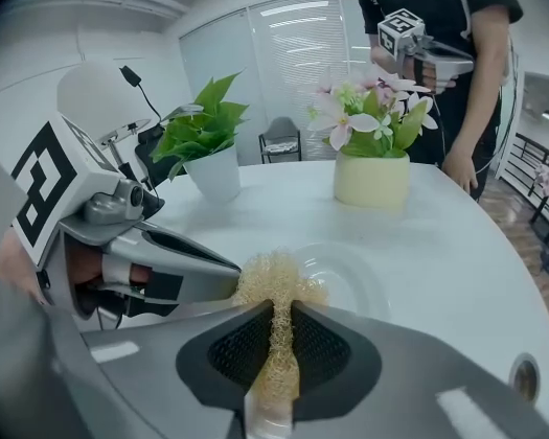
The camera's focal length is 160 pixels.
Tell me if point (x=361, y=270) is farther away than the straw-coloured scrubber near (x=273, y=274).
Yes.

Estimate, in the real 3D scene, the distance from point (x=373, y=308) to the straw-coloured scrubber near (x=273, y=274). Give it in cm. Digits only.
9.6

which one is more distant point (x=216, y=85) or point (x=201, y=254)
point (x=216, y=85)

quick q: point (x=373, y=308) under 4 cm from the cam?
No.

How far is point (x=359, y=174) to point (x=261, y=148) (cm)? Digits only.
188.3

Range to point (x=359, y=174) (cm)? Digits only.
19.4

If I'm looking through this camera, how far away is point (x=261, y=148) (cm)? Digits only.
187.3

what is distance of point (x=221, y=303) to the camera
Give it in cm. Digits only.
14.6

